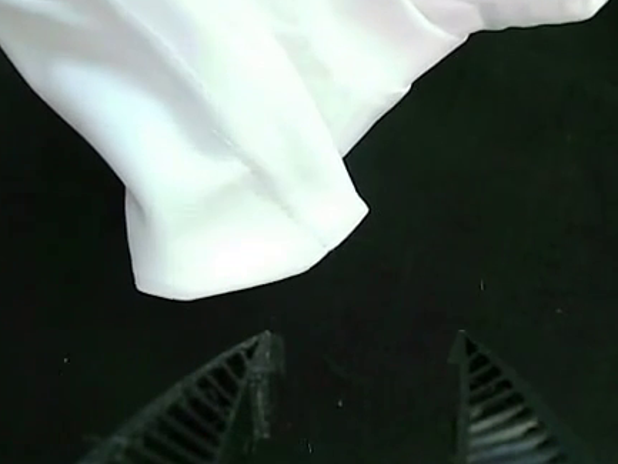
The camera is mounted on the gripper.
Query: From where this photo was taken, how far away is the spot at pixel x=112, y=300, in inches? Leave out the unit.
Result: 7.5
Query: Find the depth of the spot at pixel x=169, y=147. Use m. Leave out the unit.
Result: 0.141
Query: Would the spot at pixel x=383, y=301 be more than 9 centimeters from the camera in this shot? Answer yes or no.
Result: yes
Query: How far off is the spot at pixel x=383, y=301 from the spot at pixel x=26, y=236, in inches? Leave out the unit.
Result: 4.2
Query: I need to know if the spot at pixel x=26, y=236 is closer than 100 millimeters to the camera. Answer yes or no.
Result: no
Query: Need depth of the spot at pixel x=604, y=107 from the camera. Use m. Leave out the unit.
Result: 0.200
